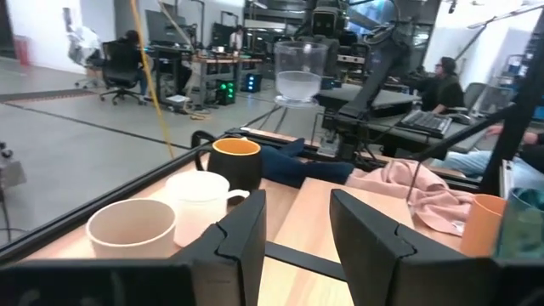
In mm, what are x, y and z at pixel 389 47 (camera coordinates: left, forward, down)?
(-312, 738, -293)

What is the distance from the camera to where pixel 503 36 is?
3.912 meters

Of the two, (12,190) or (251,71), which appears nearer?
(12,190)

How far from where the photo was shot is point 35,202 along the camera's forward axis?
1.883 meters

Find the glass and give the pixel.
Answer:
[299, 71]

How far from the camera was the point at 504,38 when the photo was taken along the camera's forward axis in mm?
3909

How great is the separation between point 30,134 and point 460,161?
12.638 ft

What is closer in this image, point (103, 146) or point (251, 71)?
point (103, 146)

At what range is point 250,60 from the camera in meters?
5.479

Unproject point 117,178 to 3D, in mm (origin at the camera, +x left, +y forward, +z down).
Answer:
(1342, 2344, 200)

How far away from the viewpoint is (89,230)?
0.867 feet

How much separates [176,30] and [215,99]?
1.355 metres

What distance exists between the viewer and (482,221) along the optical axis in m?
0.418

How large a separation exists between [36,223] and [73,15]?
468.5cm

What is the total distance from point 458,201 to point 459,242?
0.481 feet

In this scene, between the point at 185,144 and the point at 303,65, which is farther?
the point at 185,144

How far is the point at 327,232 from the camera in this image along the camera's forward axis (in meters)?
0.410

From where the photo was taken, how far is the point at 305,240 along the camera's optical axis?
15.25 inches
